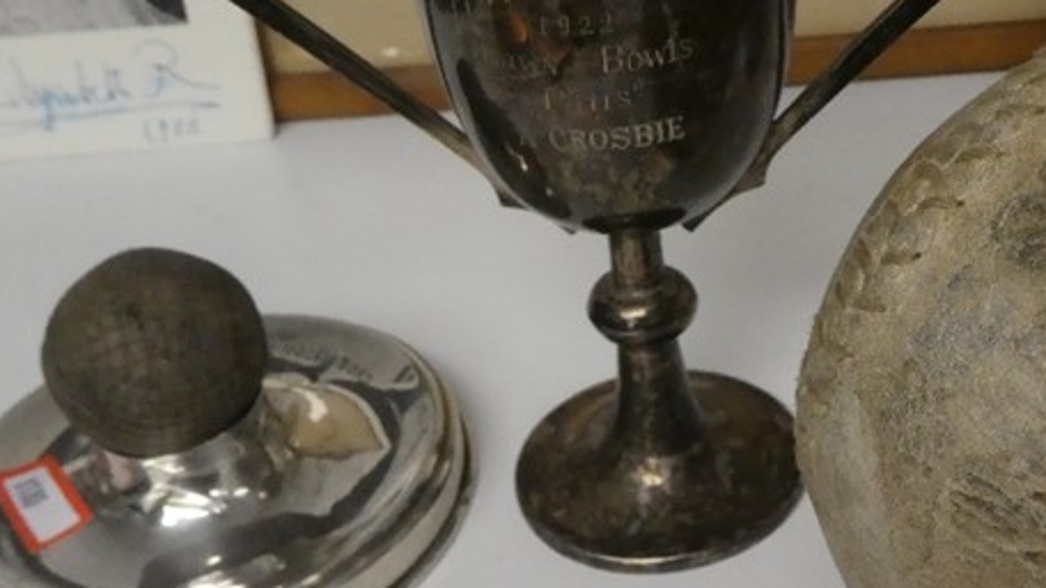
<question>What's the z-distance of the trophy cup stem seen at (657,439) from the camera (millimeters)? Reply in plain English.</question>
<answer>About 534mm.</answer>
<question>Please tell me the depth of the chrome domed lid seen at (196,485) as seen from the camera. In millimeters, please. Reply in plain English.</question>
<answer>The depth is 527mm.</answer>
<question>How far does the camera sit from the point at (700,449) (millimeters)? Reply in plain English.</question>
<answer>Its depth is about 537mm.</answer>
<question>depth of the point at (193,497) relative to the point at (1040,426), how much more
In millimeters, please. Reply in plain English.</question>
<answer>139mm farther.</answer>
